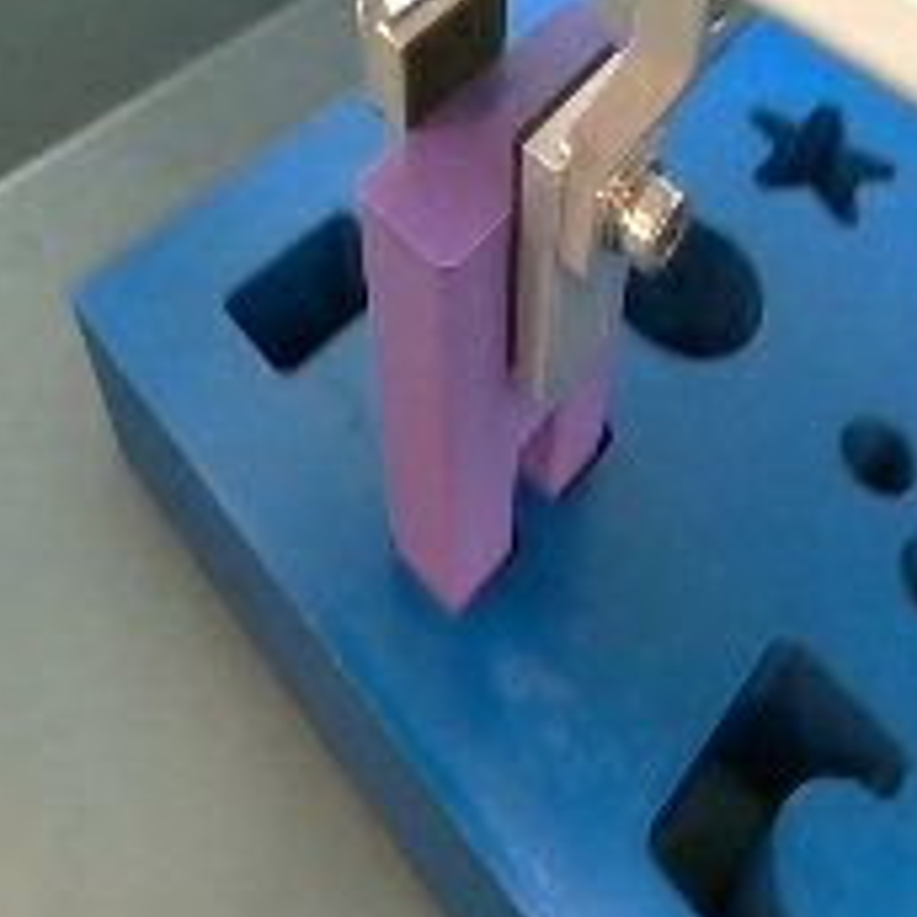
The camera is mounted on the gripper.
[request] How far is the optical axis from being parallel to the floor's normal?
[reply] 38°
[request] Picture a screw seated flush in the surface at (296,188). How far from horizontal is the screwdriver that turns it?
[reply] 89°
